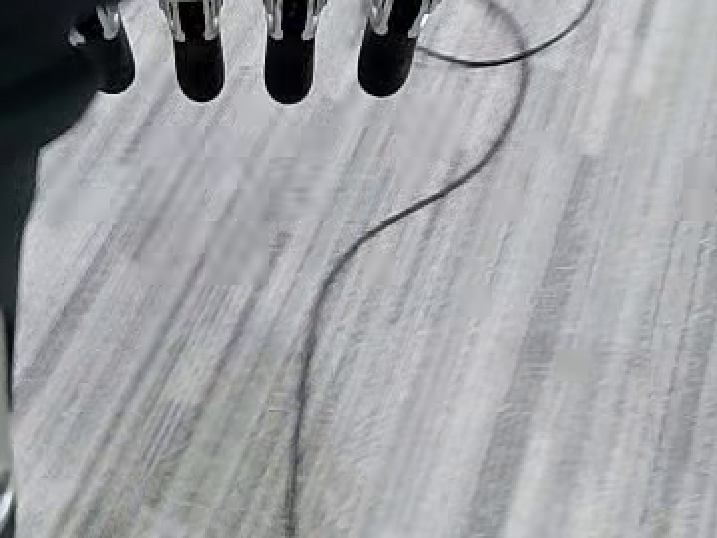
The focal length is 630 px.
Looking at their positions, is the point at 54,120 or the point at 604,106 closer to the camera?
the point at 54,120

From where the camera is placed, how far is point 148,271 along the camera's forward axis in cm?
61.2

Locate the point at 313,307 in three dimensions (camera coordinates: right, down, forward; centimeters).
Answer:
(-4.5, 3.8, 61.8)

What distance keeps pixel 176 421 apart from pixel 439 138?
1.309 feet

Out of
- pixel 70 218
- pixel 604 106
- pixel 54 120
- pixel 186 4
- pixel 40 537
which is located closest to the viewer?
pixel 54 120

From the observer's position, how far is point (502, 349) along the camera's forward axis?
624 mm

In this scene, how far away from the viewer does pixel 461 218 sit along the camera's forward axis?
664mm

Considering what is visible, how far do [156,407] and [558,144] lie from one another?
1.616 feet

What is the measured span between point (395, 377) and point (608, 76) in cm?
41.8

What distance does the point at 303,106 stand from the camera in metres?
0.69

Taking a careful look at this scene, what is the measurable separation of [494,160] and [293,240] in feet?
0.75

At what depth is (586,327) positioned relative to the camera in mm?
639

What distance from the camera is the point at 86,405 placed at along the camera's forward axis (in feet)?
1.86

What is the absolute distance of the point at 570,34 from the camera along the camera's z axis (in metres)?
0.76

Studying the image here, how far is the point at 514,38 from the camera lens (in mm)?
752

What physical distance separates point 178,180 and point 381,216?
219 mm

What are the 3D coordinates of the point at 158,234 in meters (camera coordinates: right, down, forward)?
(-0.207, -0.035, 0.626)

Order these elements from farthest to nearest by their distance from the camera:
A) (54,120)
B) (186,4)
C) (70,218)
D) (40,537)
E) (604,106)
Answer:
(604,106)
(70,218)
(40,537)
(186,4)
(54,120)

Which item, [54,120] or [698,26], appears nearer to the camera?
[54,120]

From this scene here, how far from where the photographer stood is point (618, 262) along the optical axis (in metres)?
0.67

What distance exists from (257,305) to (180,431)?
13.7 cm

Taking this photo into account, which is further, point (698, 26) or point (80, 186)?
point (698, 26)

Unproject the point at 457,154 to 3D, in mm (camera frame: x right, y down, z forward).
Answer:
(102, -123, 689)
